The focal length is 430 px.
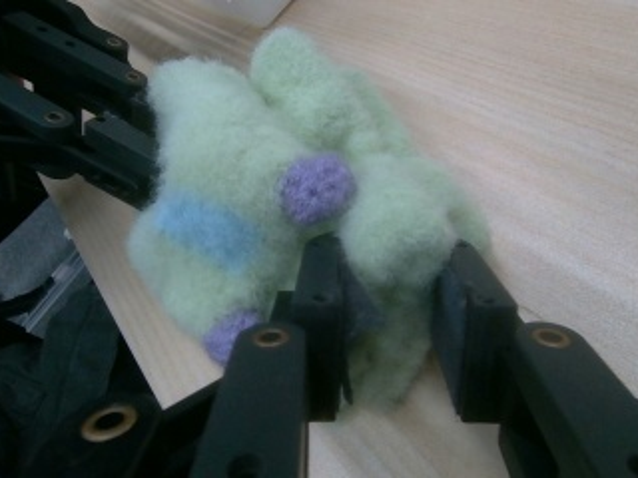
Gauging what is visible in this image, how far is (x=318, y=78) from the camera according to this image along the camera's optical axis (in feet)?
0.328

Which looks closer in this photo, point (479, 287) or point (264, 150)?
point (479, 287)

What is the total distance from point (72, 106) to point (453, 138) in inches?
5.57

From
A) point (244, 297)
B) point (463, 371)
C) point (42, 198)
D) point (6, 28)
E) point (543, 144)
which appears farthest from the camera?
point (42, 198)

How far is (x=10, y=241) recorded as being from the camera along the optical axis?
168.6cm

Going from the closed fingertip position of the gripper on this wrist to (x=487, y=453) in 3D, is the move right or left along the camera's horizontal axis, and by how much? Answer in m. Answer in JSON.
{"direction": "right", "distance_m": 0.022}

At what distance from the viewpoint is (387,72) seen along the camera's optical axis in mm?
161

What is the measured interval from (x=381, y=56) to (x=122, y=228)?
0.444ft

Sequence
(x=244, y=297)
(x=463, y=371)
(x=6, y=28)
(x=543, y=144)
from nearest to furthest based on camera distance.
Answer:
(x=463, y=371) < (x=244, y=297) < (x=543, y=144) < (x=6, y=28)

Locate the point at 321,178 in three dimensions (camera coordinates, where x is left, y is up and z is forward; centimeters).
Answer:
(-0.1, 1.3, 9.0)

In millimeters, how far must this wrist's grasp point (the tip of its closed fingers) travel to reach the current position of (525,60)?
84

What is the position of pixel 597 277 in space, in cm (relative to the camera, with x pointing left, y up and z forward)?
(-6.5, -0.9, 9.7)

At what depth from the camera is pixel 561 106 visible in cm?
12.1

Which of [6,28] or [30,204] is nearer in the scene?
[6,28]

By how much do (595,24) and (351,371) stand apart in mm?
127

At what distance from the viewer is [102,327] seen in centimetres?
29.8

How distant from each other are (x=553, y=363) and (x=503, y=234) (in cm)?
5.7

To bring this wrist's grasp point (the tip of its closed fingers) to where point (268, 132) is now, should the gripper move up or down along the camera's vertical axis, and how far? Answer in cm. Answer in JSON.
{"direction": "up", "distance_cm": 3.4}

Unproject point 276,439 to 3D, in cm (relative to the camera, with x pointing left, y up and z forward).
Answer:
(0.5, -2.3, 4.9)

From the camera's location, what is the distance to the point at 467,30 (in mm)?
151

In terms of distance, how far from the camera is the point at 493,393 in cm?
7.2

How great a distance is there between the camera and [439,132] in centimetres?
13.8

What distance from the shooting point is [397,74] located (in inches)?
6.24

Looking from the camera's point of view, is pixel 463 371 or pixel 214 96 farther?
pixel 214 96

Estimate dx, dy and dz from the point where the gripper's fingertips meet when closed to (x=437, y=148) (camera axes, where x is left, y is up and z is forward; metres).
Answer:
(-0.022, 0.035, 0.024)

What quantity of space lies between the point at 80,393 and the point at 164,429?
10.60 inches

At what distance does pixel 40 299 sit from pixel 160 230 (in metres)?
1.572
